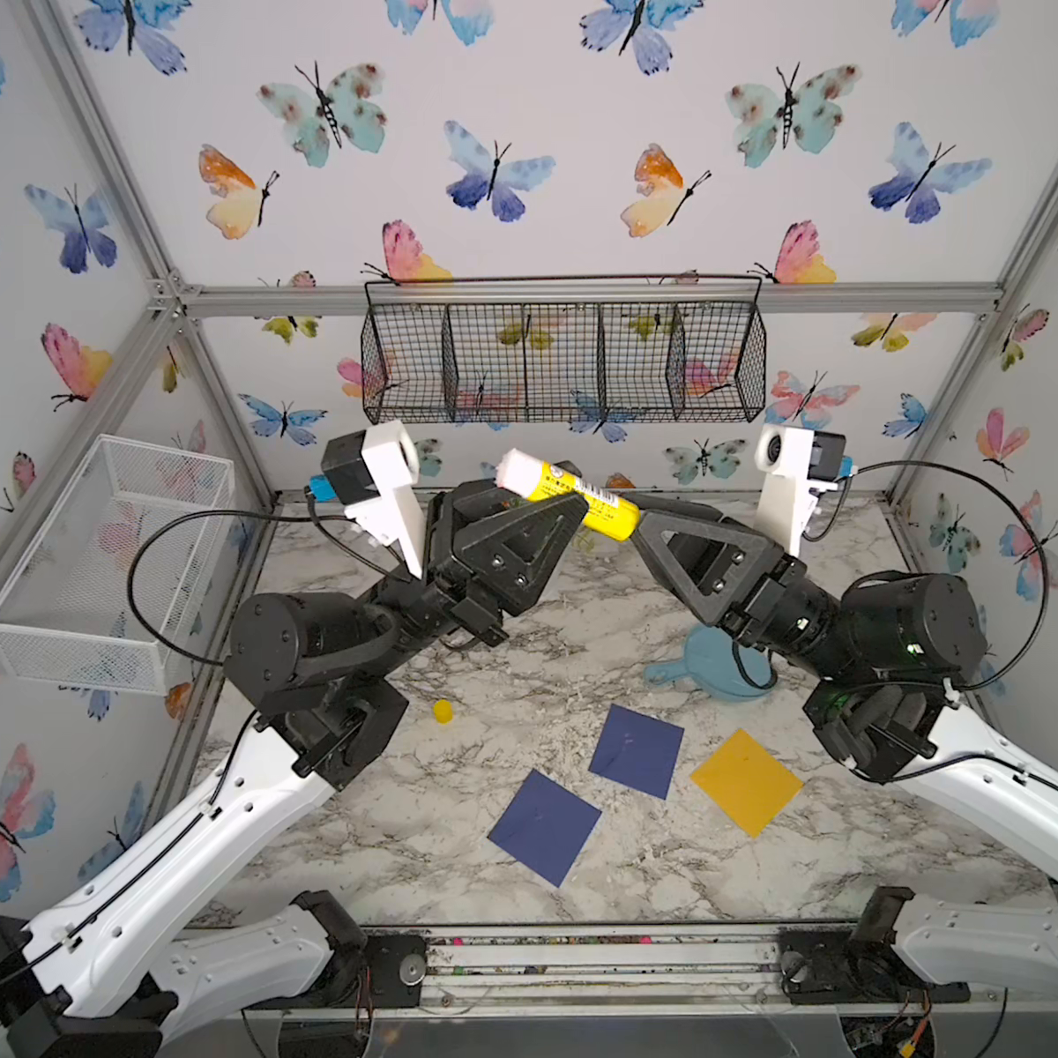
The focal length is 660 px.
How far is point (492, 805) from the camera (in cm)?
88.0
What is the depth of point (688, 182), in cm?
86.1
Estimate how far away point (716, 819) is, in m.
0.869
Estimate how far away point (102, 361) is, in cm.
84.1
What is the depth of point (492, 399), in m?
1.127
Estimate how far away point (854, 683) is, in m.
0.476
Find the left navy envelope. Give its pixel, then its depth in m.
(545, 824), 0.868 m
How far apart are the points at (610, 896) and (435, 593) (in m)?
0.595
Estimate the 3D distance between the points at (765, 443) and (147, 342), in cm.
82.5
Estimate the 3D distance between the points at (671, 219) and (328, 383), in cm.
58.3
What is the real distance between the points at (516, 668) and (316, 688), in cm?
60.7
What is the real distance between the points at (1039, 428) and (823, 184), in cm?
45.4
